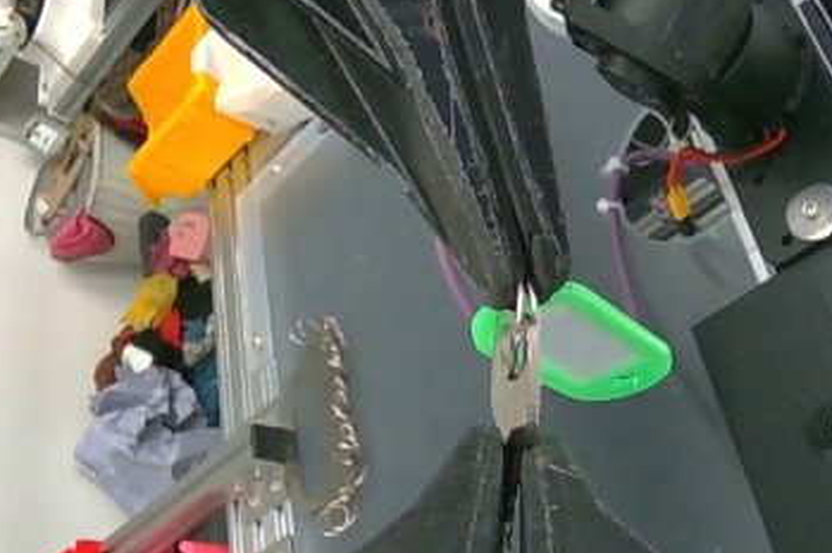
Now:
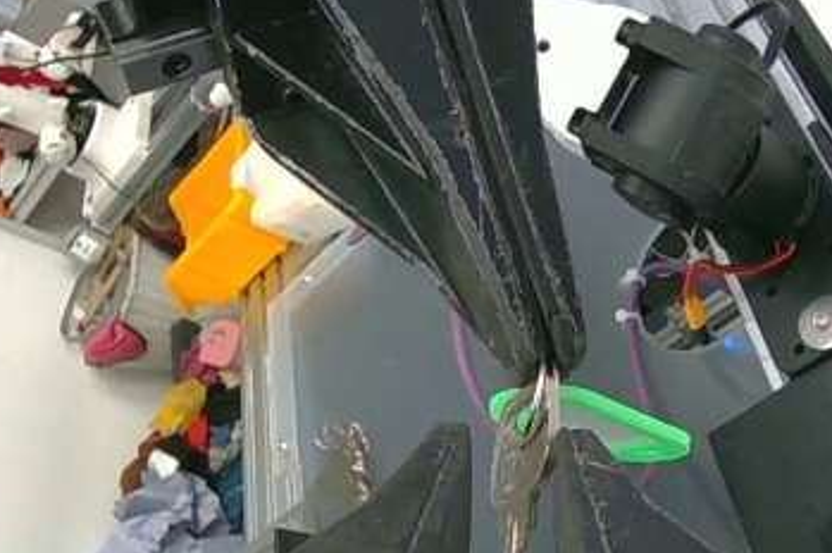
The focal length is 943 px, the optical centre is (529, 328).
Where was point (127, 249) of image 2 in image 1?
[89, 139]
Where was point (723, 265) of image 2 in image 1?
[709, 153]
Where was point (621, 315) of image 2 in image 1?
[603, 205]
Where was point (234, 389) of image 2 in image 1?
[206, 283]
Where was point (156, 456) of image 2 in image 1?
[129, 351]
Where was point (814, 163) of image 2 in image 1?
[806, 44]
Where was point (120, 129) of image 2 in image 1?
[72, 11]
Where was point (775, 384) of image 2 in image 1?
[761, 276]
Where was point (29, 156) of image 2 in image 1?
out of view
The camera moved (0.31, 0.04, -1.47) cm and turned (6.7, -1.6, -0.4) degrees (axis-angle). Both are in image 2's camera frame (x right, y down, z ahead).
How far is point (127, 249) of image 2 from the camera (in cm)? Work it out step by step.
Match in image 1: (89, 139)
Lens distortion: small
Corrected for the turn = (89, 139) rotated by (-6.7, 1.6, 0.4) degrees = (128, 250)
Parallax in x = 128 - 127 = 1 px, too small to triangulate
Estimated depth ~ 266.1 cm
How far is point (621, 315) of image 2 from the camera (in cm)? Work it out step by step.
Match in image 1: (603, 205)
Lens distortion: small
Corrected for the turn = (603, 205) rotated by (-6.7, 1.6, 0.4) degrees = (629, 316)
Parallax in x = 629 - 621 = 8 px, too small to triangulate
Estimated depth ~ 58.1 cm
